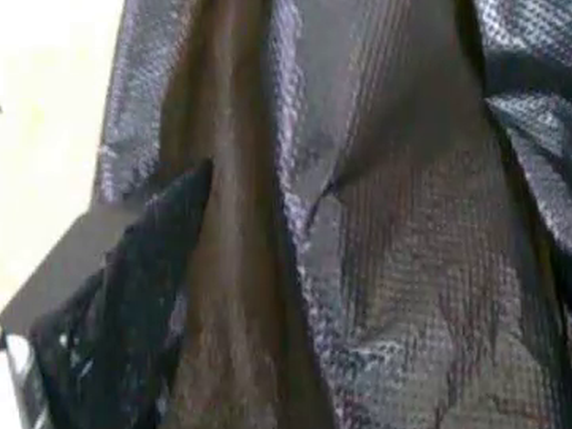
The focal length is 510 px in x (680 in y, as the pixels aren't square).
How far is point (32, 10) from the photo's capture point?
0.401 meters

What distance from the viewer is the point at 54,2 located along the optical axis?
0.403m

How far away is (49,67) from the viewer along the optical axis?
0.392 m

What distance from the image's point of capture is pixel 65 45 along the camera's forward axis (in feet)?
1.300

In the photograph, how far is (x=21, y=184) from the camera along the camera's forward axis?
373mm

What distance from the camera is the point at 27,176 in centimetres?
37.5

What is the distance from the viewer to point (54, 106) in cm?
38.6

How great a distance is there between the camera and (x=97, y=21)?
1.309 feet
